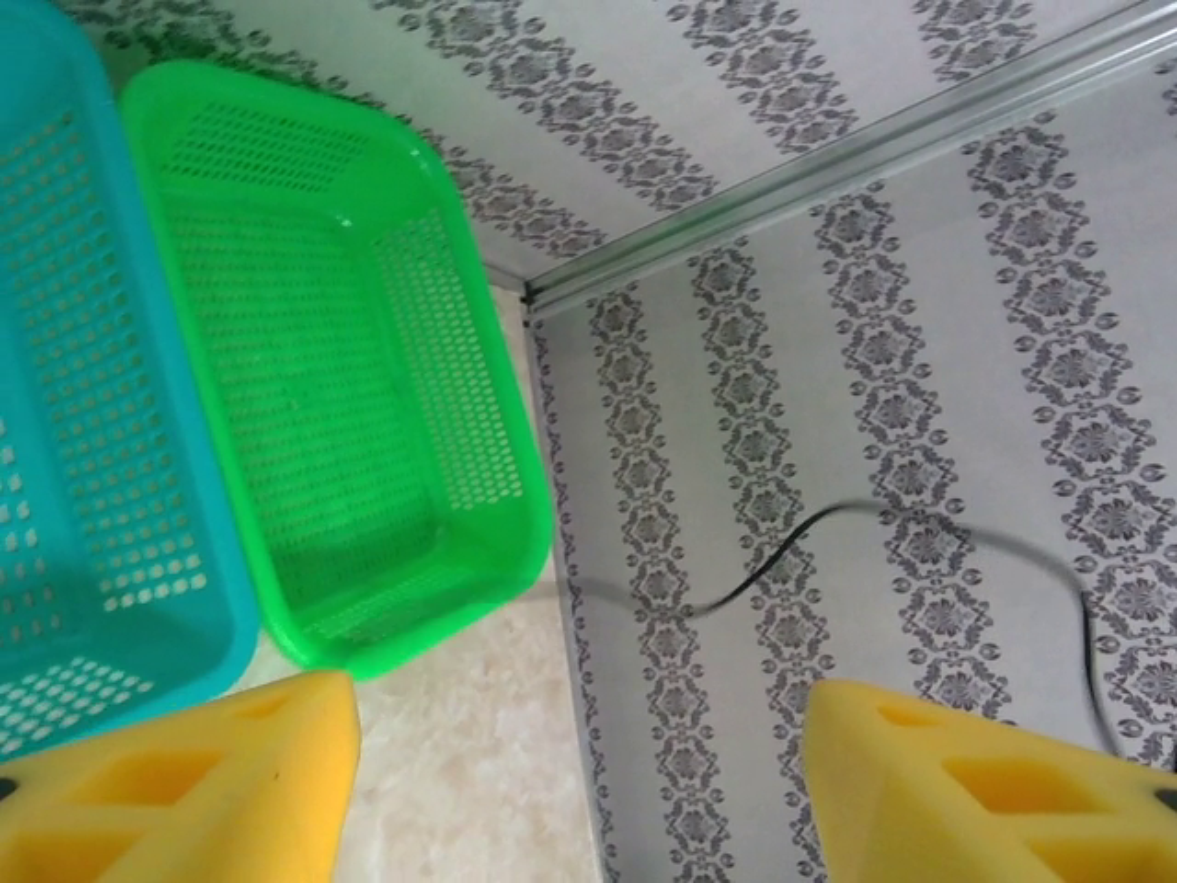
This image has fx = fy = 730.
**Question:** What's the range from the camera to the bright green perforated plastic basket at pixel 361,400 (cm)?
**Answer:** Somewhere near 57.9 cm.

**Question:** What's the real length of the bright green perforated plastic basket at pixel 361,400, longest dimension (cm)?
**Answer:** It's about 37.3 cm long.

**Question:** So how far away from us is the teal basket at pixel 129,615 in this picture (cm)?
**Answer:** It's 38.3 cm away.

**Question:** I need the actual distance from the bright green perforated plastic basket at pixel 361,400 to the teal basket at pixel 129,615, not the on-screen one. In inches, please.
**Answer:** I get 9.6 in.

